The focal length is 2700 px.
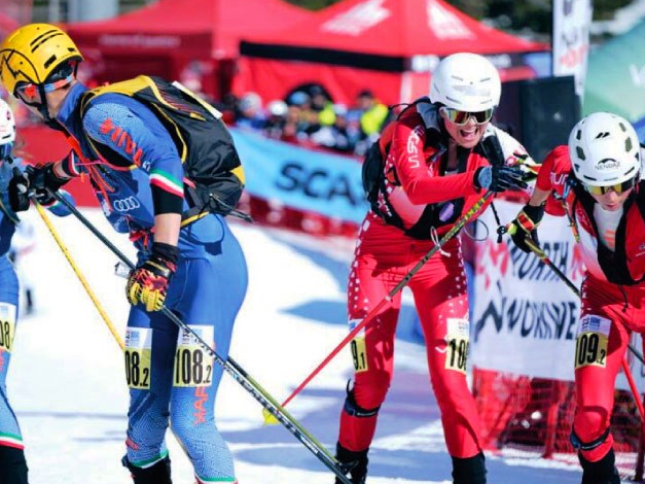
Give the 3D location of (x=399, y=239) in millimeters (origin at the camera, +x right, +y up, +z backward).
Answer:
(359, 12, -12562)

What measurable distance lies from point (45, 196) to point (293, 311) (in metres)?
14.9

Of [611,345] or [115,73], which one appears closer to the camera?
[611,345]

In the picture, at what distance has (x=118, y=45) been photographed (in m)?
49.4

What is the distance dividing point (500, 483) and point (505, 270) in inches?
88.7

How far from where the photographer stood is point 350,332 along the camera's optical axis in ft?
40.5

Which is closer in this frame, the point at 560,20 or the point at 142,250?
the point at 142,250

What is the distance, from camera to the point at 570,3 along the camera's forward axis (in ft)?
63.6

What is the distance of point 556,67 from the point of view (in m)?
19.1

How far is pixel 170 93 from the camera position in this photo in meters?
10.9

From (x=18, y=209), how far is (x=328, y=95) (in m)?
34.4

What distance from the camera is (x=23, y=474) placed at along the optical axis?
38.8 ft

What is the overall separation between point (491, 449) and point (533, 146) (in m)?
1.91

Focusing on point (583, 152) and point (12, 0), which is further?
point (12, 0)

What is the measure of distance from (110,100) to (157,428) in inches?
56.7

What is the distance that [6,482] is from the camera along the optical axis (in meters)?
11.8

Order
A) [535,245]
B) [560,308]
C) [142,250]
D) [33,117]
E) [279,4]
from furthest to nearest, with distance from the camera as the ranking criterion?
[279,4] > [33,117] > [560,308] > [535,245] > [142,250]

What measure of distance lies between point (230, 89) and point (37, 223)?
15487 millimetres

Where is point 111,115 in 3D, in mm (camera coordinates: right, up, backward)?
(-802, 479, -10247)

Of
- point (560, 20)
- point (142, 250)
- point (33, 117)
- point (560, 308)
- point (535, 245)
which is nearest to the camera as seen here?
point (142, 250)

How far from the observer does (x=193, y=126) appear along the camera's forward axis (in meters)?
10.7

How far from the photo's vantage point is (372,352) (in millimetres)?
12262

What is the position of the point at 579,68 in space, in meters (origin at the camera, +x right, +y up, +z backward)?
(1.85, 1.25, -19.42)
